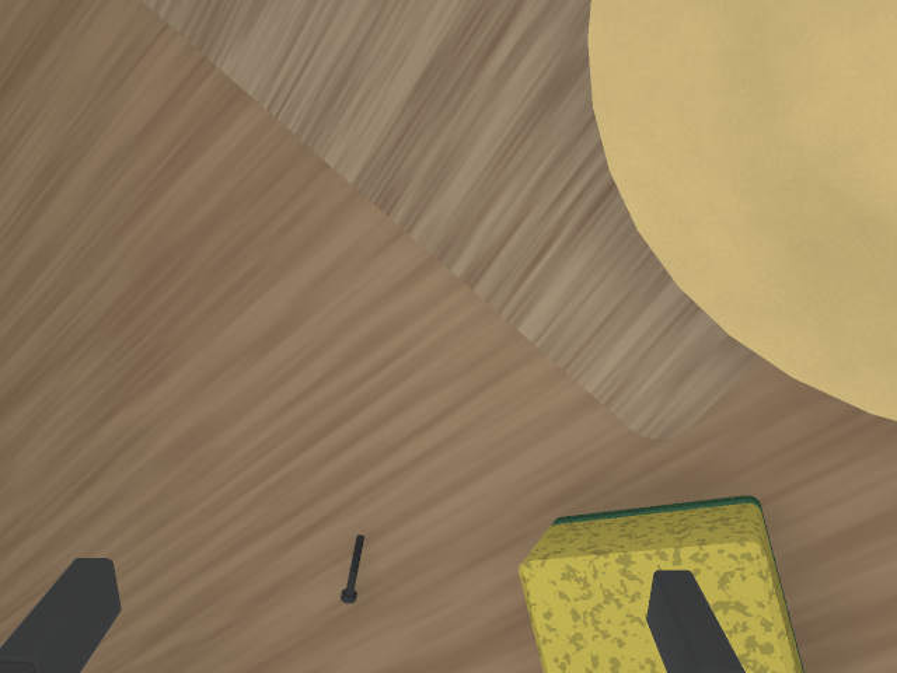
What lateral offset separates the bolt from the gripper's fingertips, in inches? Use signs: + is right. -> -1
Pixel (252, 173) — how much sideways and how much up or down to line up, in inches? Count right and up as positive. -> (-2, 3)
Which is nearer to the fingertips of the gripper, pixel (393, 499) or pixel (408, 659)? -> pixel (393, 499)
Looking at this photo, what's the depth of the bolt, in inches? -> 9
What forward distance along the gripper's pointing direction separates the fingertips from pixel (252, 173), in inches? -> 6
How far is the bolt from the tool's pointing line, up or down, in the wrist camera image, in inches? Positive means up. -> -3
